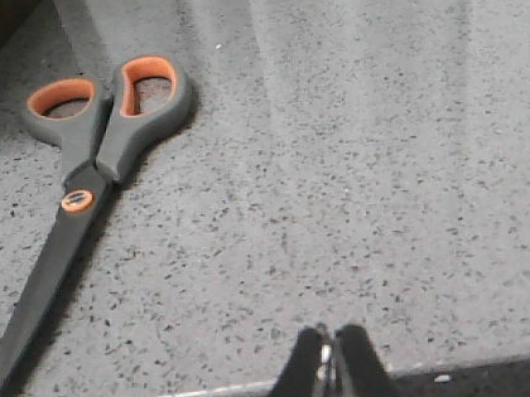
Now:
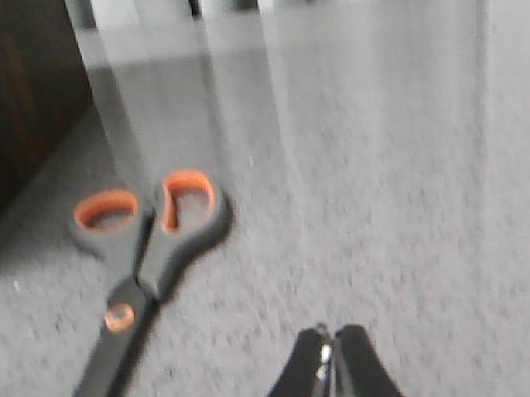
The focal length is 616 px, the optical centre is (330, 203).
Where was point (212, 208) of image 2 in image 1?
[175, 93]
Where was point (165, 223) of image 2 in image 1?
[125, 110]
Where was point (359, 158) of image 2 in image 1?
[333, 40]
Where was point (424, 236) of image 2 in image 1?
[401, 114]
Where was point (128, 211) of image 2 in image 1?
[85, 98]
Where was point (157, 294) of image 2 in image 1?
[117, 178]
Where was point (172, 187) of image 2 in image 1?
[131, 73]
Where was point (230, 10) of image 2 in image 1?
out of view
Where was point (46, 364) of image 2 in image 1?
[1, 249]
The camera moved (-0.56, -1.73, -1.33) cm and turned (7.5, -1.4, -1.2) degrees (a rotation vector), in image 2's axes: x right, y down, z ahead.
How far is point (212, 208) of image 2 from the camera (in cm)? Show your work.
In image 1: (175, 93)
Lens distortion: small
With the camera's turn undone = (175, 93) rotated by (-7.5, 1.4, 1.2) degrees = (195, 172)
Shift in y = 172 - 208 = -36 px
Pixels from centre = 172 - 203 = -31 px
Depth = (focal length · move down - pixels from centre · move ahead) / shift = (616 · (-1.73) - (-31) · (-1.33)) / (-36) = (-1065.68 - 41.23) / (-36) = -1106.91 / (-36) = 30.7 cm
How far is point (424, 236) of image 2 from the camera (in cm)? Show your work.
In image 1: (401, 114)
Lens distortion: small
With the camera's turn undone = (401, 114) rotated by (-7.5, 1.4, 1.2) degrees = (417, 197)
Shift in y = 197 - 236 = -39 px
Pixels from centre = 197 - 203 = -6 px
Depth = (focal length · move down - pixels from centre · move ahead) / shift = (616 · (-1.73) - (-6) · (-1.33)) / (-39) = (-1065.68 - 7.98) / (-39) = -1073.66 / (-39) = 27.5 cm
